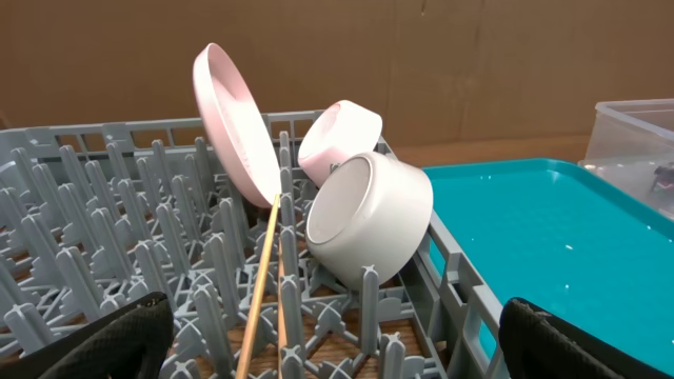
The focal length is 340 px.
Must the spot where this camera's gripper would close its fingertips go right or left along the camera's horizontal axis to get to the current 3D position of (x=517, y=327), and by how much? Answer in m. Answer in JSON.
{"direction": "right", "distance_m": 0.047}

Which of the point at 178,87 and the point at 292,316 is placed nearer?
the point at 292,316

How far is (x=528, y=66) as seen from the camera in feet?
1.95

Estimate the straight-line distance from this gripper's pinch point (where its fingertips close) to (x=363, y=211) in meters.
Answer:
0.15

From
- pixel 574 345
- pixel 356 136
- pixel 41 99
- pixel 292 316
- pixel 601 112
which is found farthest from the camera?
pixel 41 99

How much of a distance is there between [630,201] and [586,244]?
126mm

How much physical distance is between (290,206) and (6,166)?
1.339 ft

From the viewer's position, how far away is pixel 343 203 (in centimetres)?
26.7

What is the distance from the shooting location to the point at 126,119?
0.57 meters

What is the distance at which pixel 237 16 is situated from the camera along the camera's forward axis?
0.50m

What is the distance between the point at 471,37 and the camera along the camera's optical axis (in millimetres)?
556

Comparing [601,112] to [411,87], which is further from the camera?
[411,87]

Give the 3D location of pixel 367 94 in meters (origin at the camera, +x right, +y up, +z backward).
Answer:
(0.048, 0.164, -0.582)

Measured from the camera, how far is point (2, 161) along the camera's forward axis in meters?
0.43

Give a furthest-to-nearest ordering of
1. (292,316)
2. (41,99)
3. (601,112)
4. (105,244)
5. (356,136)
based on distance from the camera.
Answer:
(41,99), (601,112), (356,136), (105,244), (292,316)

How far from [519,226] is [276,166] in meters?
0.31

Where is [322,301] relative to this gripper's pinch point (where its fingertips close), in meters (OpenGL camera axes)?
(-0.013, -0.061, -0.195)

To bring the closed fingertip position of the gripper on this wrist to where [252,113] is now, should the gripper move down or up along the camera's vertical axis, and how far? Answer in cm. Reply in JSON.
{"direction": "up", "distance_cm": 13.4}

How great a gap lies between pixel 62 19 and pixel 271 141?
14.00 inches

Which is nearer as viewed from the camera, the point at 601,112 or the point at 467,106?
the point at 601,112

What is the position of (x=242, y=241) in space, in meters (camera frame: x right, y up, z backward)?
(-0.102, -0.054, -0.362)

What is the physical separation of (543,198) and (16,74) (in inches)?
31.31

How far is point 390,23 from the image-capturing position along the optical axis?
0.53 meters

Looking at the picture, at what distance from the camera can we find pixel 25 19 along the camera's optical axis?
484 mm

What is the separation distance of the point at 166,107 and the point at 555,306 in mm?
594

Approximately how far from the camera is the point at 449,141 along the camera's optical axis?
647 millimetres

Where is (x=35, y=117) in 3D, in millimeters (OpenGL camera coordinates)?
(-493, 119, -550)
